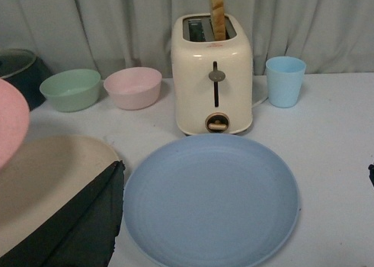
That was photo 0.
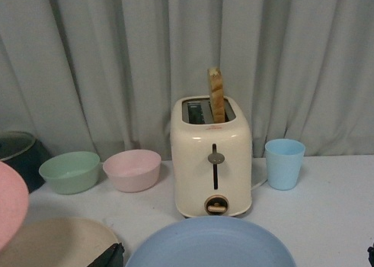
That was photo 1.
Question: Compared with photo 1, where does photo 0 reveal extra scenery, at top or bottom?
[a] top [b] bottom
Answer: b

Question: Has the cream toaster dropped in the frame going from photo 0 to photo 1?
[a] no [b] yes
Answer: b

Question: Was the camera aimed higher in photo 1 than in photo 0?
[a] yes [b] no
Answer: a

